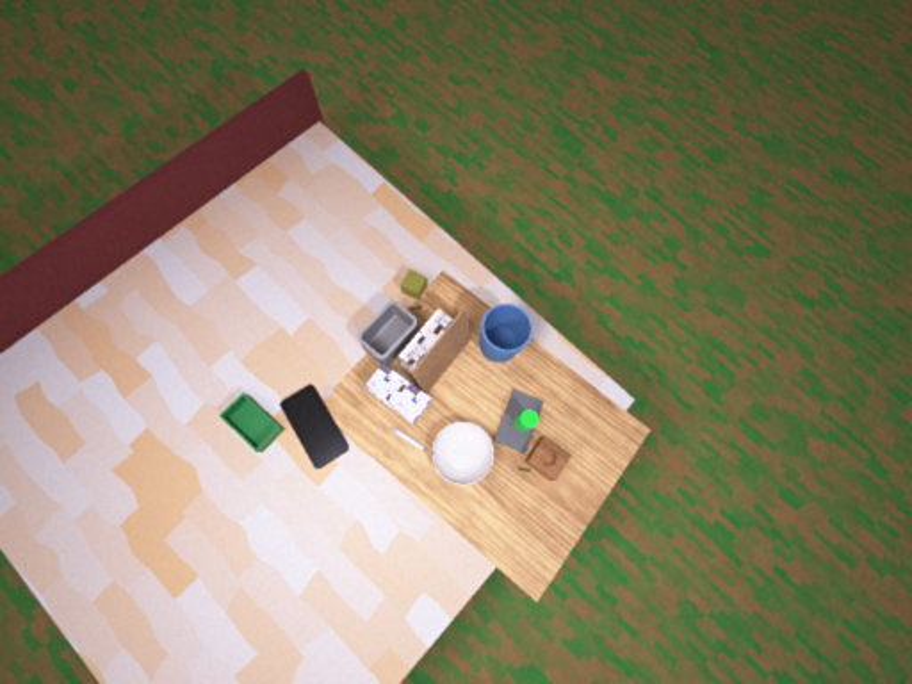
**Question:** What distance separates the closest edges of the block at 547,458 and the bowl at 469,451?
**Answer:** 2.6 inches.

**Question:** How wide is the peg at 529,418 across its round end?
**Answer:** 1.3 inches.

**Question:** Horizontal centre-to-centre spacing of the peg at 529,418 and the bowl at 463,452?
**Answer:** 5.5 inches.

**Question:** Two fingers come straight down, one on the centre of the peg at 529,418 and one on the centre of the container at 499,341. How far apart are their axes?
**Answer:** 7.0 inches.

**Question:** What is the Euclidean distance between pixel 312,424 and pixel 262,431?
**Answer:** 3.9 inches.

